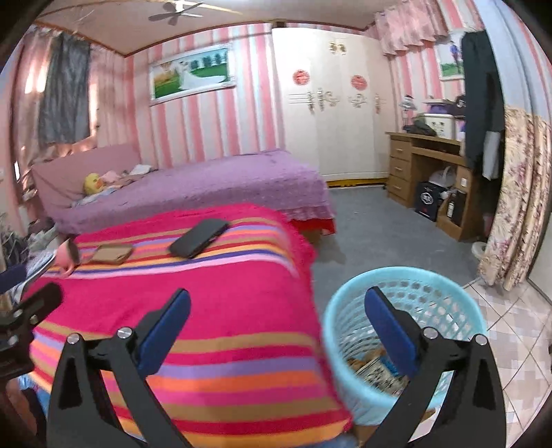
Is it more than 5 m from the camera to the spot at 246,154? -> no
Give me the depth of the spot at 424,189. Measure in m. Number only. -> 1.592
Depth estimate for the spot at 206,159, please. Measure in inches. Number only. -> 114.4
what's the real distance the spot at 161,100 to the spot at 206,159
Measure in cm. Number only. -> 121.8
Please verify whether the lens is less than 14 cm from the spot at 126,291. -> no
